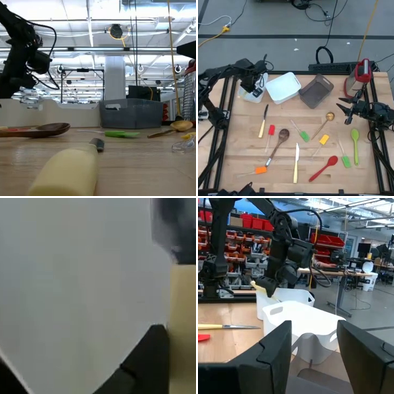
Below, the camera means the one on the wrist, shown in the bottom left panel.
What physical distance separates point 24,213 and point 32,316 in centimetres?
6.3

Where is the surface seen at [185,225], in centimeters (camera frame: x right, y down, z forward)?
(2.2, -1.8, 8.2)

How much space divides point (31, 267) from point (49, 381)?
84 mm

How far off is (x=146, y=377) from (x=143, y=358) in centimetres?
1.0

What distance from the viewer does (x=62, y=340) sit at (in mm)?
209

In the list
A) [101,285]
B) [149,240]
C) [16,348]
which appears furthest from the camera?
[16,348]

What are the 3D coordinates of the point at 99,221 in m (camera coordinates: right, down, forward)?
(0.001, -0.035, 0.159)

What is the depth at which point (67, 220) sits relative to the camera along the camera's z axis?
0.540 ft

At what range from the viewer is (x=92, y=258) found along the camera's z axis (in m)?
0.172

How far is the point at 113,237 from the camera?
161mm

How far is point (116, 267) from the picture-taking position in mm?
170

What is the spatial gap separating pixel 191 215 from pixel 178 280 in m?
0.017

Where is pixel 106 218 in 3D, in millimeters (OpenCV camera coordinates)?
(4, -36, 157)

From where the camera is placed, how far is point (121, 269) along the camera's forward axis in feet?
0.556

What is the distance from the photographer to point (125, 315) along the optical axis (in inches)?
7.24

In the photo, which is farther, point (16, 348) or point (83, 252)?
point (16, 348)

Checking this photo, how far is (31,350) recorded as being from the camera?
22.2 centimetres

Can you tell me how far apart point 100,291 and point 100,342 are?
0.116ft

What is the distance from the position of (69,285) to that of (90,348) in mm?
43

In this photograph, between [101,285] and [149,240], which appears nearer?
[149,240]

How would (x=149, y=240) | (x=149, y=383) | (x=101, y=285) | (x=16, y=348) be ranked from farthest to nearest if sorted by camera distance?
(x=16, y=348) → (x=101, y=285) → (x=149, y=240) → (x=149, y=383)

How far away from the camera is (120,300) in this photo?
18.0cm

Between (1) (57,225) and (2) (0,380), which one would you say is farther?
(2) (0,380)
